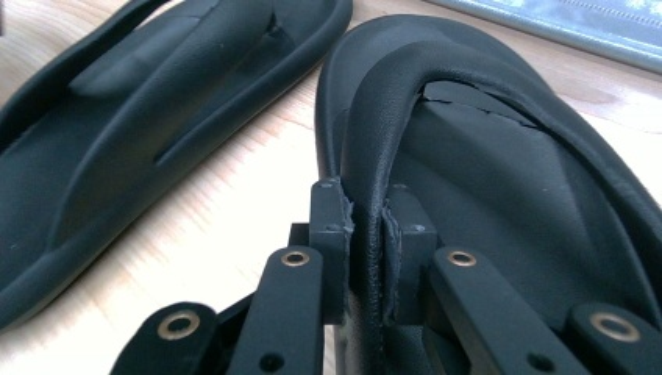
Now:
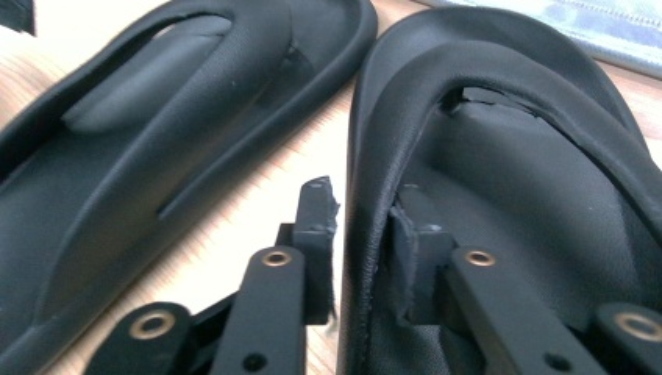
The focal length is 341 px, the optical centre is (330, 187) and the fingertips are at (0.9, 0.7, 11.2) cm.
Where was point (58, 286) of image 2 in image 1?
[68, 217]
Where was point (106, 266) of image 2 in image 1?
[110, 204]
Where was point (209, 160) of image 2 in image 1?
[201, 116]
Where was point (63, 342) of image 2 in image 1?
[70, 273]
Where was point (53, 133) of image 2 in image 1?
[61, 98]
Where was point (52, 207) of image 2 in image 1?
[59, 160]
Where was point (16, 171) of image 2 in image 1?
[27, 131]
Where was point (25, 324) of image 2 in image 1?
[39, 251]
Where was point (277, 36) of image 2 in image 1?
[260, 9]
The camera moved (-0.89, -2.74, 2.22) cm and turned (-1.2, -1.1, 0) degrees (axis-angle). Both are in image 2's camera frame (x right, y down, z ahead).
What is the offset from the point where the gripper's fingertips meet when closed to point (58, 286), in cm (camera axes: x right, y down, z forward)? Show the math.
Match in image 1: (68, 217)
Lens distortion: small
With the camera's turn undone = (68, 217) rotated by (1.2, 1.1, 0) degrees = (79, 209)
Parallax in y = 209 - 286 = -77 px
Pixels from centre = 209 - 187 = 22 px
Depth = (focal length · move down - pixels from centre · move ahead) / parallax = (341 · (-2.74) - 22 · 2.22) / (-77) = (-934.34 - 48.84) / (-77) = -983.18 / (-77) = 12.8 cm
Right of the camera = (x - centre x) · depth / focal length = (58 - 330) · 12.8 / 341 = -10.2 cm
Down from the camera = (y - centre y) · depth / focal length = (286 - 187) · 12.8 / 341 = 3.7 cm
From the fingertips = (right, down, depth) - fingertips = (-10.2, 3.7, 12.8) - (0.9, 0.7, 11.2) = (-11.1, 3.0, 1.6) cm
Between the fingers? no
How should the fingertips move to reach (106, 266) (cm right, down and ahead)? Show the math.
Match in image 1: (110, 204)
Lens distortion: small
With the camera's turn undone = (110, 204) rotated by (1.2, 1.1, 0) degrees = (119, 197)
Parallax in y = 197 - 266 = -69 px
Pixels from centre = 197 - 187 = 10 px
Depth = (focal length · move down - pixels from centre · move ahead) / parallax = (341 · (-2.74) - 10 · 2.22) / (-69) = (-934.34 - 22.2) / (-69) = -956.54 / (-69) = 13.9 cm
Right of the camera = (x - centre x) · depth / focal length = (106 - 330) · 13.9 / 341 = -9.1 cm
Down from the camera = (y - centre y) · depth / focal length = (266 - 187) · 13.9 / 341 = 3.2 cm
From the fingertips = (right, down, depth) - fingertips = (-9.1, 3.2, 13.9) - (0.9, 0.7, 11.2) = (-10.0, 2.5, 2.7) cm
Between the fingers? no
